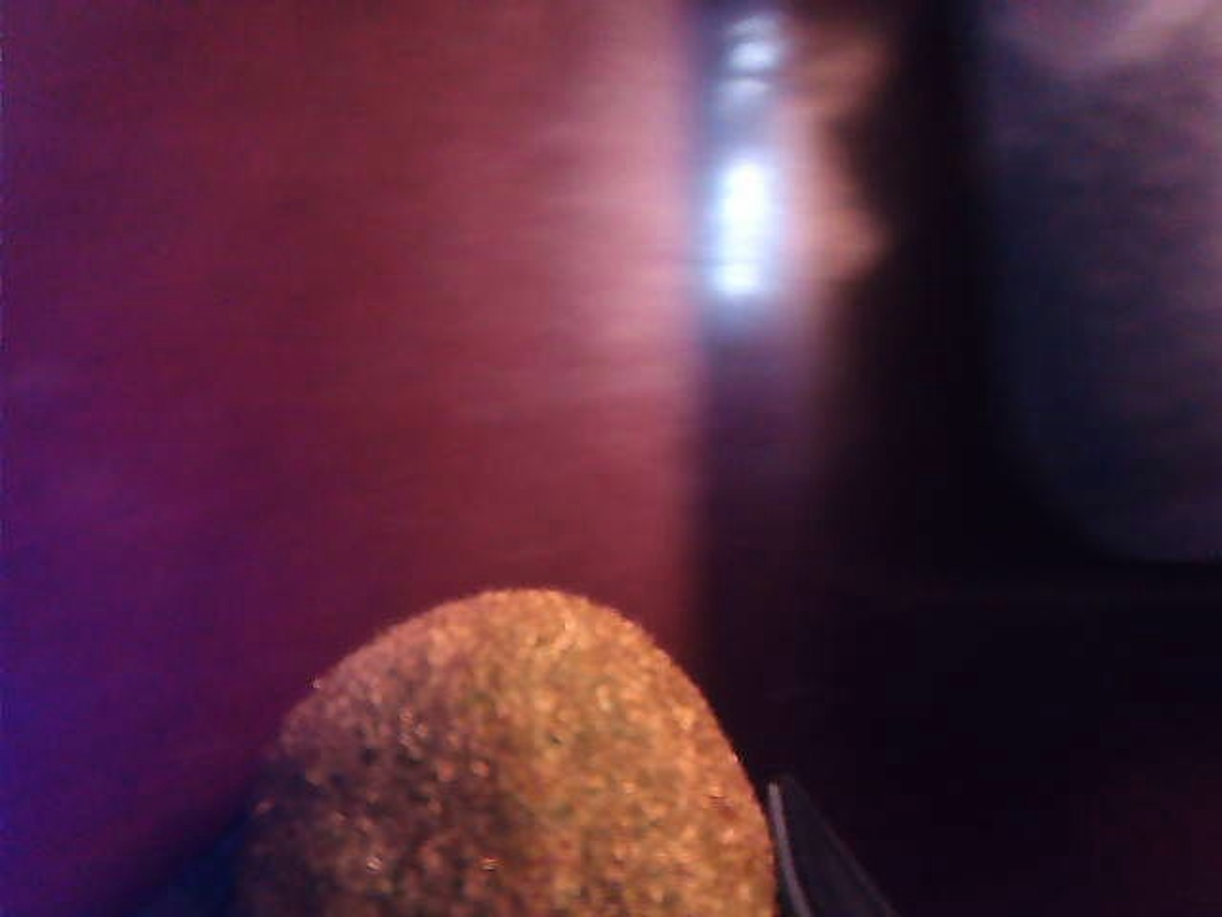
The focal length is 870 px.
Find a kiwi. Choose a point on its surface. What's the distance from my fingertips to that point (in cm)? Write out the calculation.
Where the fingertips would meet: pixel (540, 794), depth ≈ 9.6 cm
Kiwi: pixel (508, 765), depth ≈ 7.6 cm
Ahead = object depth − fingertip depth = 7.6 − 9.6 = -2.0 cm
Right of the fingertips ≈ -0.1 cm
Down from the fingertips ≈ -1.0 cm
Distance = √(ahead² + right² + down²) = √((-2.0)² + (-0.1)² + (-1.0)²) = 2.2 cm
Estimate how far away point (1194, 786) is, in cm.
15.5
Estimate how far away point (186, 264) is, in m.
0.13
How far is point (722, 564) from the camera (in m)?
0.14
